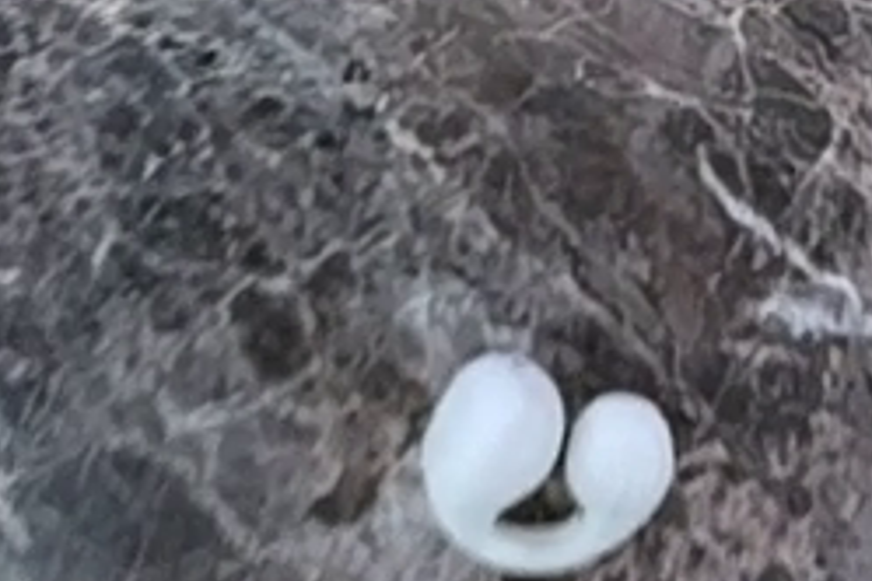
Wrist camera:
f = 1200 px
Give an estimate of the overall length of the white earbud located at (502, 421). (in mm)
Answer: around 27 millimetres
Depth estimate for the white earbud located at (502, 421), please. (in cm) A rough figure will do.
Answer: Around 12 centimetres.
